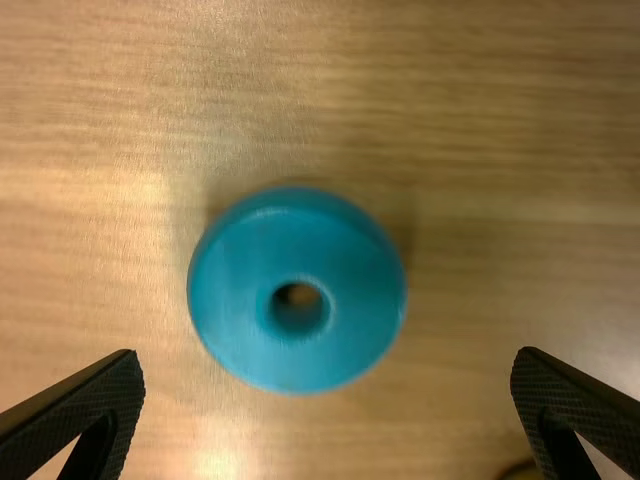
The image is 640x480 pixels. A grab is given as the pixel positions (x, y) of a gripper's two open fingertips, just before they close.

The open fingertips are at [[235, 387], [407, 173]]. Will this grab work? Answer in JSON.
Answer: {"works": true}

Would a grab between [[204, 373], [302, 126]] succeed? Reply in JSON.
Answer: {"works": true}

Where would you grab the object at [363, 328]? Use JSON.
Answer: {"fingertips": [[159, 266], [429, 291]]}

